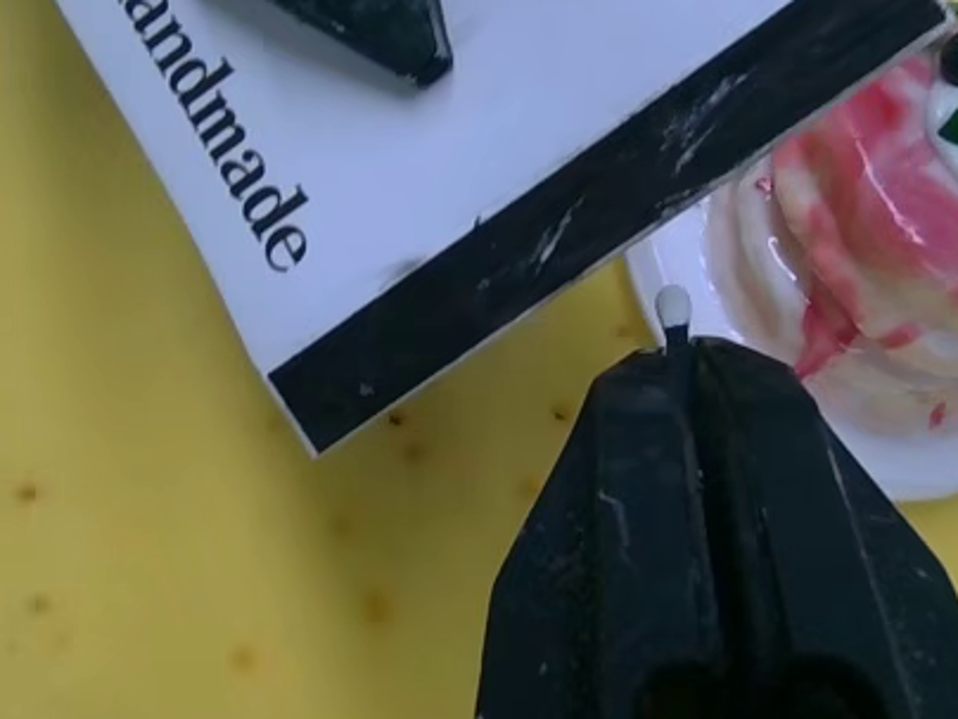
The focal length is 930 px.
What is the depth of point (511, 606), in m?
0.066
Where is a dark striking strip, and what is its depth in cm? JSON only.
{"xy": [871, 8], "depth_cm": 9.5}
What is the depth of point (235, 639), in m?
0.168
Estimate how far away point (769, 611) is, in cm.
6.3
